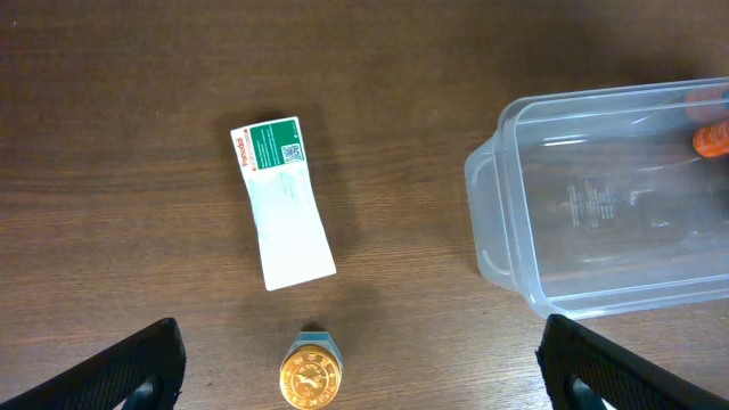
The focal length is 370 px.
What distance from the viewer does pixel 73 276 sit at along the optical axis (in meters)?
0.276

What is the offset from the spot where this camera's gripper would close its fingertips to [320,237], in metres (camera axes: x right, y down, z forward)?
(-0.031, -0.012, 0.168)

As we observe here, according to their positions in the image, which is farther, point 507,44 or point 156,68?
point 507,44

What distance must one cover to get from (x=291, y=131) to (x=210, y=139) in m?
0.073

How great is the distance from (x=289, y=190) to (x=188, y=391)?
0.557 feet

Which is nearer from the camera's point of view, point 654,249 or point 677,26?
point 654,249

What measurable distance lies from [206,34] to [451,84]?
21.2 cm

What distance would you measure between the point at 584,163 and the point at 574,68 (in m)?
0.089

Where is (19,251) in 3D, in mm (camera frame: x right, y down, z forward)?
(-260, 34, 274)

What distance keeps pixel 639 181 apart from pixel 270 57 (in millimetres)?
341

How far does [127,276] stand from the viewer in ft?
0.918

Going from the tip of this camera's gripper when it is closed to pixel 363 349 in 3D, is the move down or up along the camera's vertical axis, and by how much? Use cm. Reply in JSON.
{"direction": "down", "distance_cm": 7.9}

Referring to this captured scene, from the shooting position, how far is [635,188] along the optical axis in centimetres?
32.7

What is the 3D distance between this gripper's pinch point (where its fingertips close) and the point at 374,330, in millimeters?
209

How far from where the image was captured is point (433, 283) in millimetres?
302

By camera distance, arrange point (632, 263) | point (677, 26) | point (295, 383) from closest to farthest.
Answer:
point (295, 383)
point (632, 263)
point (677, 26)

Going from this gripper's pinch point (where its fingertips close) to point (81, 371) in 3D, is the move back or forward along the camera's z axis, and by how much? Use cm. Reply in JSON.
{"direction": "back", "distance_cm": 2.9}

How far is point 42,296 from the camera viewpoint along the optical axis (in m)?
0.273

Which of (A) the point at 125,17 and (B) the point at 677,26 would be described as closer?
(A) the point at 125,17

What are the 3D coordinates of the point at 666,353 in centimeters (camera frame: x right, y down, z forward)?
(25.9, 12.7, 31.5)

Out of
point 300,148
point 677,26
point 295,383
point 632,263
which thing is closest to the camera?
point 295,383

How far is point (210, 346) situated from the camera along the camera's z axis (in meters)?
0.280

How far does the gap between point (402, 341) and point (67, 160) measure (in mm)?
298

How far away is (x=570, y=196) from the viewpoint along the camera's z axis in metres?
0.320

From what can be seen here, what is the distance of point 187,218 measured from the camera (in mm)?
289

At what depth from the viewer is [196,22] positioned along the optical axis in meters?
0.307

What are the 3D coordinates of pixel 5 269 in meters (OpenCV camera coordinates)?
(-0.268, 0.047, 0.272)
